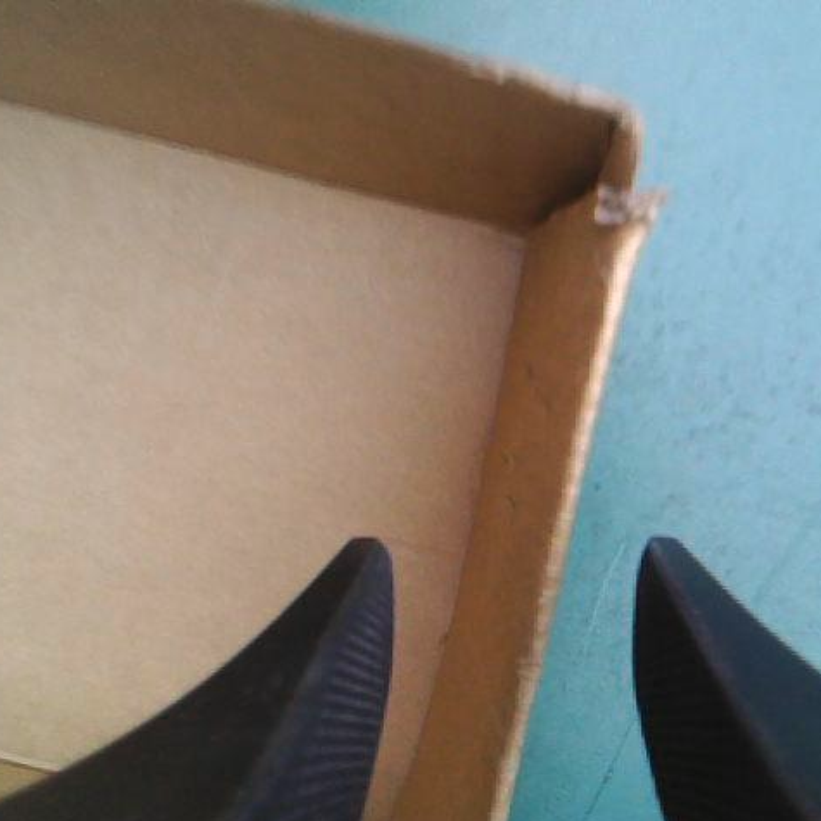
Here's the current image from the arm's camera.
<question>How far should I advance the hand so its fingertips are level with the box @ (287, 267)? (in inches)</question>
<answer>The approach-axis offset between the TCP and the box is 5.1 inches.</answer>
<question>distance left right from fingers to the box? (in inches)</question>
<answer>For the fingers to line up with the box, the hand should shift 2.4 inches to the left.</answer>
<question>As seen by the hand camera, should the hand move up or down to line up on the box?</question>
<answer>To face the box head-on, the arm should shift in its camera frame up.</answer>
